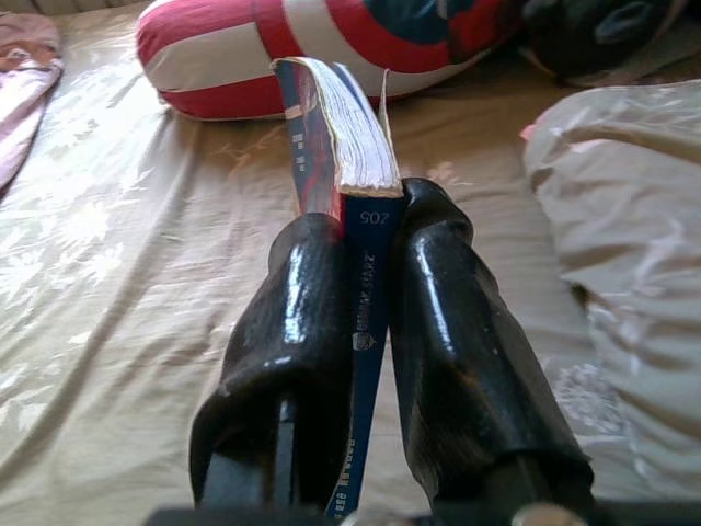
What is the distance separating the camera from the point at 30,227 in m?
0.678

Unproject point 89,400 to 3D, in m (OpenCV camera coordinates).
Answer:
(-0.274, 0.151, 0.464)

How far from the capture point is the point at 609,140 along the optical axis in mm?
459

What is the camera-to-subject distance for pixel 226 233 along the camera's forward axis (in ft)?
1.975

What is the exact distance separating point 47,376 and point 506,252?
54.1 centimetres

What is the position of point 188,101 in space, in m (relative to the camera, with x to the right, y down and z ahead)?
(-0.260, -0.259, 0.719)

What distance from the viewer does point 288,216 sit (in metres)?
0.605

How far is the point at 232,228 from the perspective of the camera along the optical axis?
60.8 centimetres

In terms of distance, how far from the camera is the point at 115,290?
56.0 cm

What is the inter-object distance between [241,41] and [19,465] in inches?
23.05

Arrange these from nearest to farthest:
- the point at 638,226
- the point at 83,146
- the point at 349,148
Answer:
the point at 349,148 → the point at 638,226 → the point at 83,146

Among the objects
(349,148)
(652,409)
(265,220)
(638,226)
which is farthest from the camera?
(265,220)

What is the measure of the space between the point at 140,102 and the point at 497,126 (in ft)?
2.265

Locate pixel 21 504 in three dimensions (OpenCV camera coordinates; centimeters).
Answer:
(-30.1, 22.8, 40.7)

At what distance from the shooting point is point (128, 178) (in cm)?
72.2

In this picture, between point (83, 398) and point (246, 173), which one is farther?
point (246, 173)

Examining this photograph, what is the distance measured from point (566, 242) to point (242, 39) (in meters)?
0.521

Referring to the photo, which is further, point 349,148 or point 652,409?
point 652,409

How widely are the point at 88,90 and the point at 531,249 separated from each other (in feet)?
3.151

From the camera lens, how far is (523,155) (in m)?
0.594

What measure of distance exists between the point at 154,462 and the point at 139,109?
70.2cm

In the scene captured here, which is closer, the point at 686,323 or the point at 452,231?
the point at 452,231

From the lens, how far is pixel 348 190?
0.076 meters
